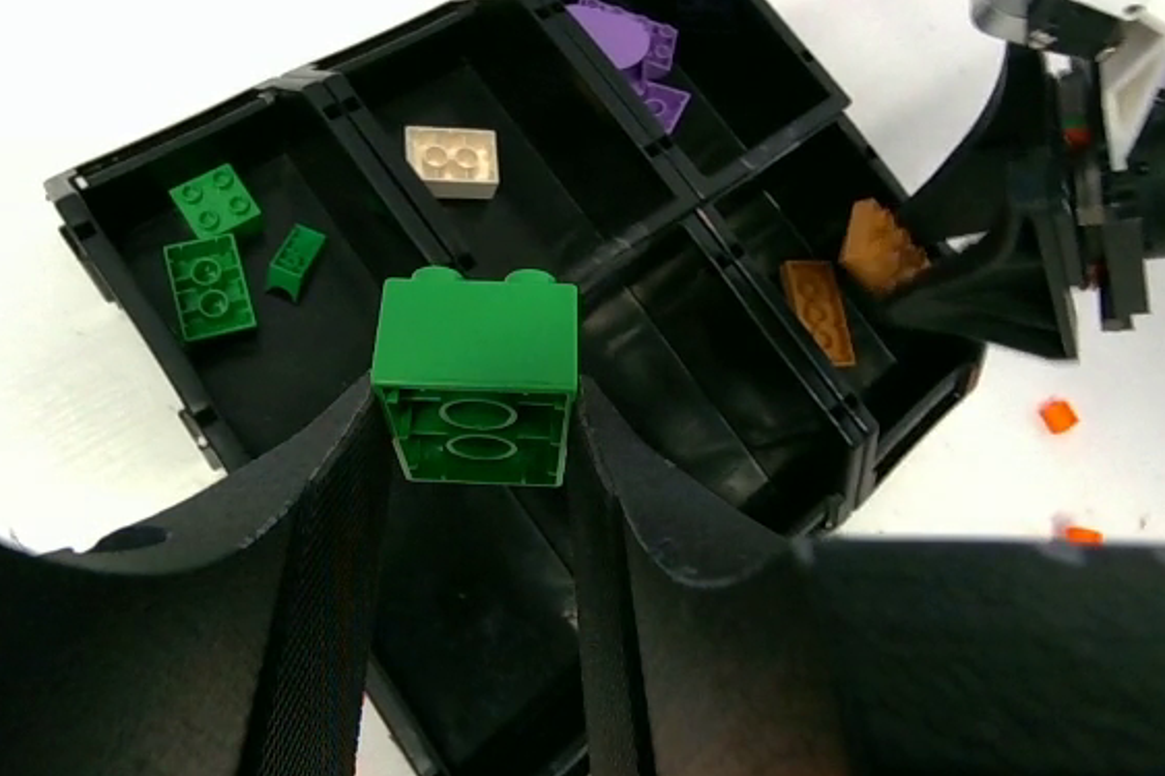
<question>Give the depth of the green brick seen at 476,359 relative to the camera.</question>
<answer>Around 12.7 cm.</answer>
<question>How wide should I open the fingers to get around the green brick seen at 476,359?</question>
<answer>Around 3.2 cm.</answer>
